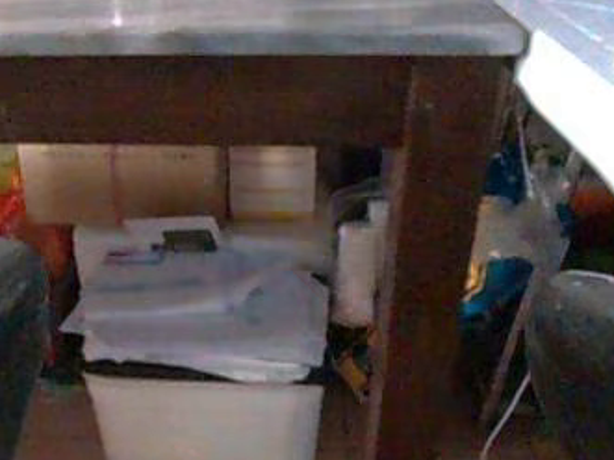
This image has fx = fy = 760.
- ok so the surface at (x=305, y=191) and the surface at (x=119, y=101), which one is further away from the camera in this shot
- Probably the surface at (x=305, y=191).
- how far the surface at (x=206, y=420) from the surface at (x=197, y=130)
- roughly 490 millimeters
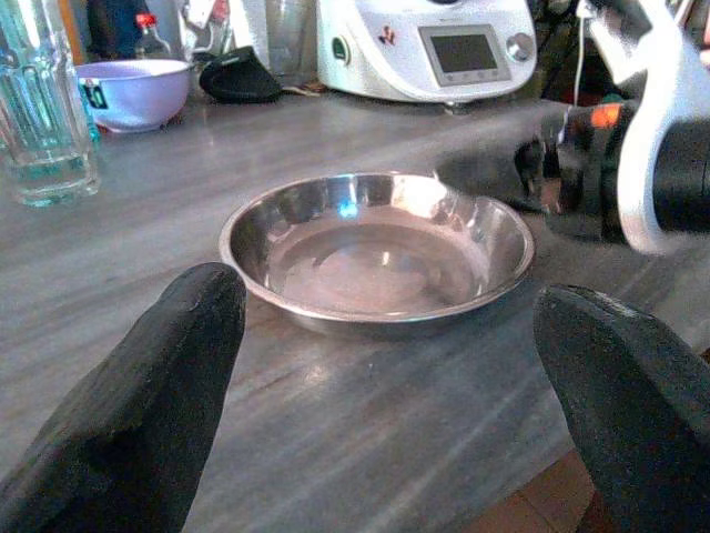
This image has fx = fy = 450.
- ok so the surface at (x=249, y=474) and the surface at (x=663, y=426), which one is further away from the camera in this shot
- Probably the surface at (x=249, y=474).
- how far the surface at (x=513, y=374) from the surface at (x=162, y=232)
- roughly 219 millimeters
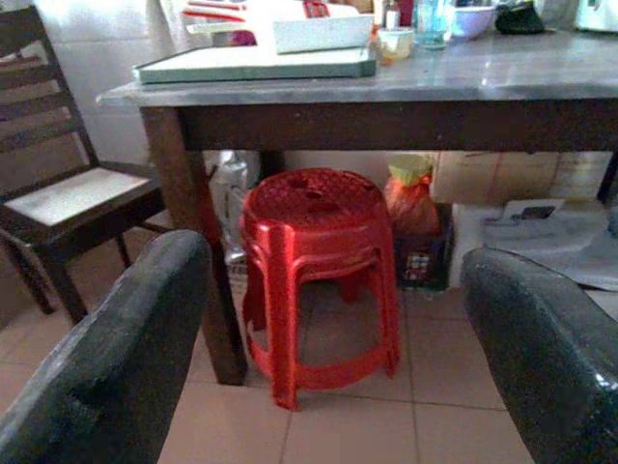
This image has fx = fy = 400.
- ok so the surface at (x=480, y=35) and the surface at (x=188, y=188), which one is further away from the camera in this shot
- Probably the surface at (x=480, y=35).
- how far the surface at (x=239, y=47) from the surface at (x=25, y=145)
- roughly 631 millimeters
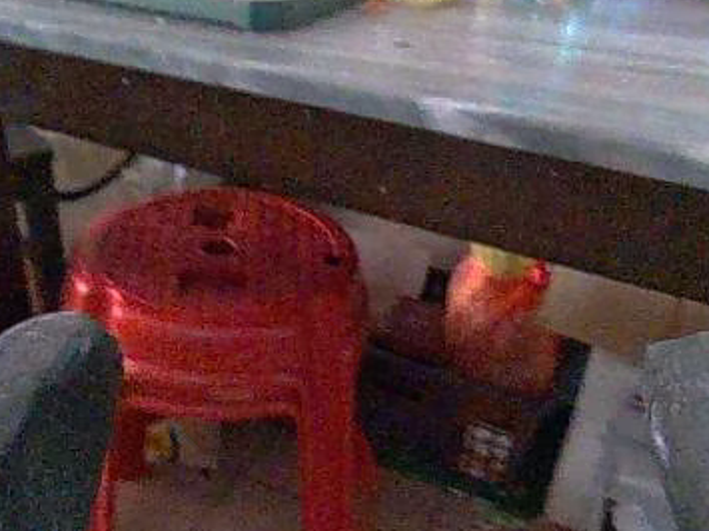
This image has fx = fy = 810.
- ok so the surface at (x=258, y=304) and the surface at (x=360, y=156), which one is further away from the camera in this shot
- Probably the surface at (x=258, y=304).
- how far the surface at (x=244, y=492) from the surface at (x=258, y=304)
- roughly 438 millimeters
